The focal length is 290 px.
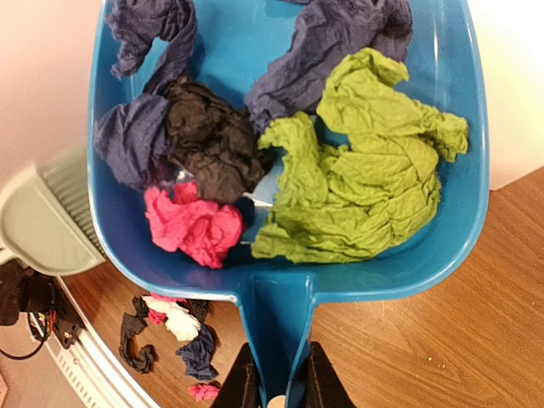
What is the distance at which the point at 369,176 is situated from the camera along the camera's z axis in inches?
3.01

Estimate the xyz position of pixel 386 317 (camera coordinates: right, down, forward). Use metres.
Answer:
(0.126, 0.132, 0.296)

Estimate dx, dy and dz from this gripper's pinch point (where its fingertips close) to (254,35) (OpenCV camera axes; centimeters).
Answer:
(-0.9, -11.5, 0.0)

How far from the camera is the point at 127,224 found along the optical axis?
0.08 meters

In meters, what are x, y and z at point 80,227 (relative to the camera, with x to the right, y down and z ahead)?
(-0.138, 0.018, 0.170)

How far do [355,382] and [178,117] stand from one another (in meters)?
0.33

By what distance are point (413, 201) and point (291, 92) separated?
0.05m

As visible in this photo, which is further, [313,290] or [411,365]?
[411,365]

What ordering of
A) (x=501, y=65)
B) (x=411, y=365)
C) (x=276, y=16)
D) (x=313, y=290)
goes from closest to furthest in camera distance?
(x=313, y=290), (x=276, y=16), (x=501, y=65), (x=411, y=365)

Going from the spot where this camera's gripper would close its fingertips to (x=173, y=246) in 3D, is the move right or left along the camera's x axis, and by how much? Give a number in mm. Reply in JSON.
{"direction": "left", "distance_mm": 34}

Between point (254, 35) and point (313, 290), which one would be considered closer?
point (313, 290)

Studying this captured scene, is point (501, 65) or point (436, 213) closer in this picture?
point (436, 213)

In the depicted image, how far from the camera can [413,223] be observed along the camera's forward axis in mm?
82

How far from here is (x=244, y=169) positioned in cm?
8.6

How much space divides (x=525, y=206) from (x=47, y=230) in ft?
1.69

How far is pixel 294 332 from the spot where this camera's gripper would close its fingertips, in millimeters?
26

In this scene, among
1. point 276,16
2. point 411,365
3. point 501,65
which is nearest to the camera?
point 276,16

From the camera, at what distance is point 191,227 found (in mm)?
87

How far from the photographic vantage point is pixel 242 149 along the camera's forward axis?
86mm

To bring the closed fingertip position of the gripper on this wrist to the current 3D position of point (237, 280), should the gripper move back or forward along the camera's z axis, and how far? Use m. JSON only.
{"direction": "back", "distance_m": 0.018}

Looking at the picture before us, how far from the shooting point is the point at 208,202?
0.288 ft

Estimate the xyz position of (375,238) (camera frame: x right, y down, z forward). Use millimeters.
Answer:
(29, 11, 82)

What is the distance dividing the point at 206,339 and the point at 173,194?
0.948 feet

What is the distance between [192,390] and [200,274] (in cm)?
31.8

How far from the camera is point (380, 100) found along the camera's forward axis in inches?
2.74

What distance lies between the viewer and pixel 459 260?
0.07 meters

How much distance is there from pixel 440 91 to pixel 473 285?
0.30m
